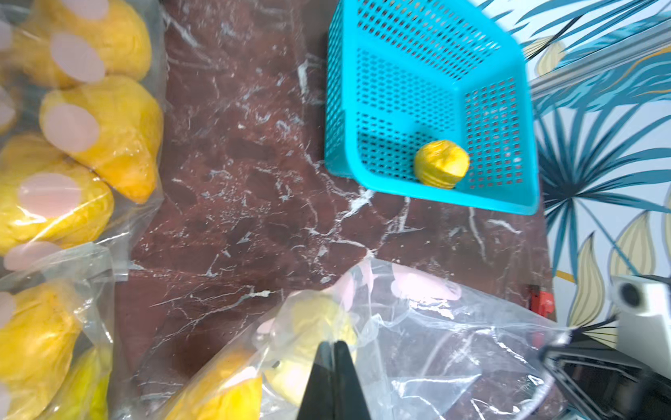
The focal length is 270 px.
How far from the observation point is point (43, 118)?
0.510 ft

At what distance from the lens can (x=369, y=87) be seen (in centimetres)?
38.6

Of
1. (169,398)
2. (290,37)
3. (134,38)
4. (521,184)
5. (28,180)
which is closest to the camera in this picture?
(28,180)

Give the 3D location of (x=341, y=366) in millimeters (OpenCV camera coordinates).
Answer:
(2, 43, 81)

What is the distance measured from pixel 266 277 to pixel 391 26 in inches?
13.93

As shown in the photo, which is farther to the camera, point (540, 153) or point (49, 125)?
point (540, 153)

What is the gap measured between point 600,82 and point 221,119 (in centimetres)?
82.0

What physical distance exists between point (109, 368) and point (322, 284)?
198mm

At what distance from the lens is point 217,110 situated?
0.275m

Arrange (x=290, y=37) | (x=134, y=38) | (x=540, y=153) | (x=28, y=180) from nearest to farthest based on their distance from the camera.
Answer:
(x=28, y=180)
(x=134, y=38)
(x=290, y=37)
(x=540, y=153)

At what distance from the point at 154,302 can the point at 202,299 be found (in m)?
0.038

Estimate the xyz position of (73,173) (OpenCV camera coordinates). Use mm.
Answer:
(-166, -22, 168)

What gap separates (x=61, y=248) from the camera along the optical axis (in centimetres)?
17.1

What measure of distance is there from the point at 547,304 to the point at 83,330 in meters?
0.740

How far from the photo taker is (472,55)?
437 millimetres

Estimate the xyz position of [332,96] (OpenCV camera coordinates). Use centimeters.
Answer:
(-0.4, -12.5, 31.2)

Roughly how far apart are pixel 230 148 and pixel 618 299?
42.5 centimetres

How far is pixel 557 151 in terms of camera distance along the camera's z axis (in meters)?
0.680

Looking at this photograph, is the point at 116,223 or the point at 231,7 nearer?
the point at 116,223

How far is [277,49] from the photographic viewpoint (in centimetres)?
31.7

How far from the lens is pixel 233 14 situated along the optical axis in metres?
0.292

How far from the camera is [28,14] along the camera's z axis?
0.143 m

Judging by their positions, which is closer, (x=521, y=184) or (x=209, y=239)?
(x=209, y=239)
